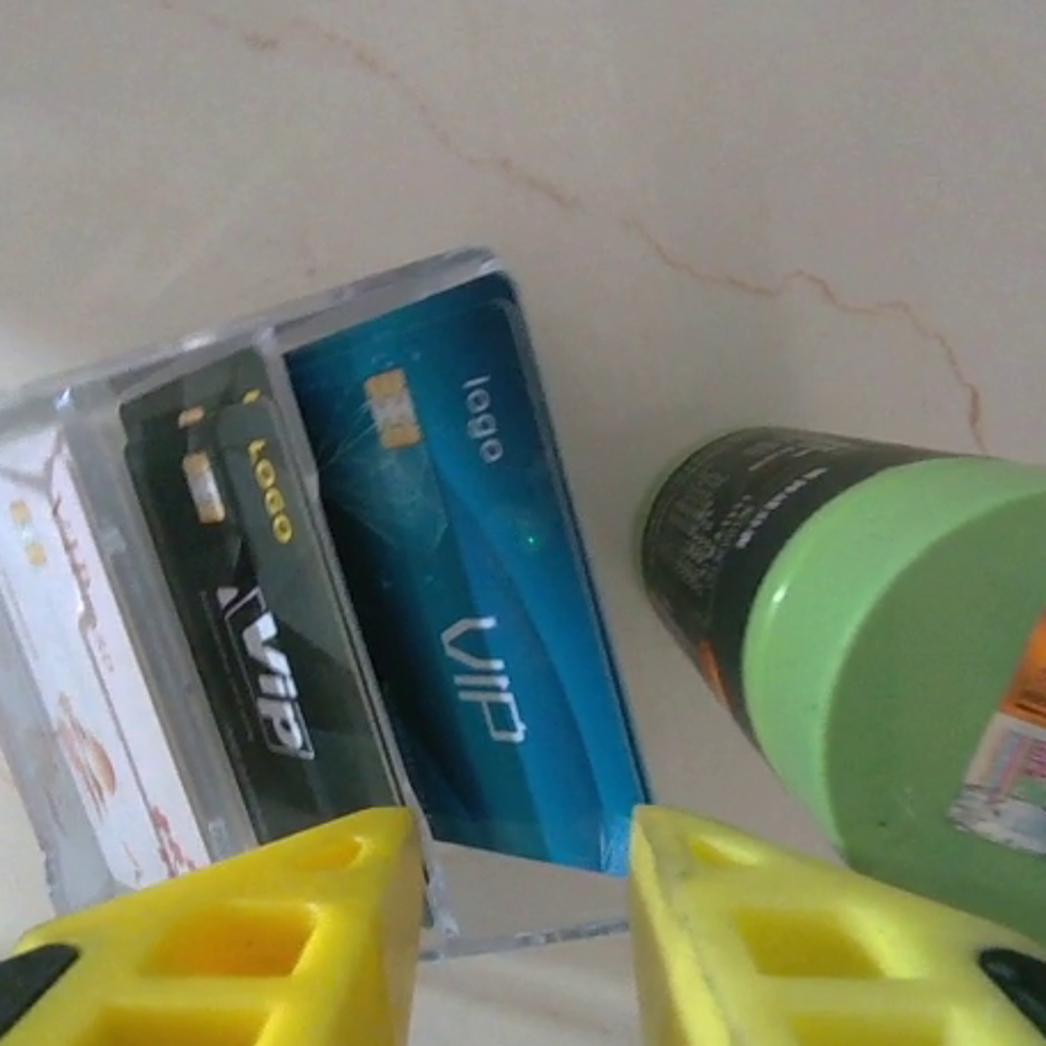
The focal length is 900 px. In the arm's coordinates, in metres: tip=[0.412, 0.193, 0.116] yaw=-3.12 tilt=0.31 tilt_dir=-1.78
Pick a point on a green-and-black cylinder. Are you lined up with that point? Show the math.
Green-and-black cylinder: at (978, 691)
Where the gripper would land: (506, 715)
Error right in the picture: about 0.041 m
Error up in the picture: about 0.020 m
Picture right, in the arm's axes = (cos(yaw), sin(yaw)) = (cos(-3.12), sin(-3.12)) = (-1.000, -0.022)
Picture up, in the arm's axes = (-sin(yaw), cos(yaw)) = (0.022, -1.000)
Move = error right * picture right + error up * picture up = 0.041 * (-1.000, -0.022) + 0.020 * (0.022, -1.000) = (-0.041, -0.021) m
Target = tip + move = (0.412, 0.193) + (-0.041, -0.021) = (0.371, 0.172) m
Length of the move = sqrt((-0.041)^2 + (-0.021)^2) = 0.046 m
Lined up (within 0.02 m)? 0.046 >= 0.02, so no
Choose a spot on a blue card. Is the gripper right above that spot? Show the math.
Blue card: at (462, 599)
Where the gripper would land: (506, 715)
Error right in the picture: about -0.007 m
Error up in the picture: about 0.017 m
Picture right, in the arm's axes = (cos(yaw), sin(yaw)) = (cos(-3.12), sin(-3.12)) = (-1.000, -0.022)
Picture up, in the arm's axes = (-sin(yaw), cos(yaw)) = (0.022, -1.000)
Move = error right * picture right + error up * picture up = -0.007 * (-1.000, -0.022) + 0.017 * (0.022, -1.000) = (0.007, -0.017) m
Target = tip + move = (0.412, 0.193) + (0.007, -0.017) = (0.419, 0.176) m
Length of the move = sqrt(0.007^2 + (-0.017)^2) = 0.018 m
Lined up (within 0.02 m)? 0.018 < 0.02, so yes
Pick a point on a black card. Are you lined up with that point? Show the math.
Black card: at (255, 599)
Where the gripper would land: (506, 715)
Error right in the picture: about -0.040 m
Error up in the picture: about 0.014 m
Picture right, in the arm's axes = (cos(yaw), sin(yaw)) = (cos(-3.12), sin(-3.12)) = (-1.000, -0.022)
Picture up, in the arm's axes = (-sin(yaw), cos(yaw)) = (0.022, -1.000)
Move = error right * picture right + error up * picture up = -0.040 * (-1.000, -0.022) + 0.014 * (0.022, -1.000) = (0.040, -0.013) m
Target = tip + move = (0.412, 0.193) + (0.040, -0.013) = (0.452, 0.180) m
Length of the move = sqrt(0.040^2 + (-0.013)^2) = 0.042 m
Lined up (within 0.02 m)? 0.042 >= 0.02, so no
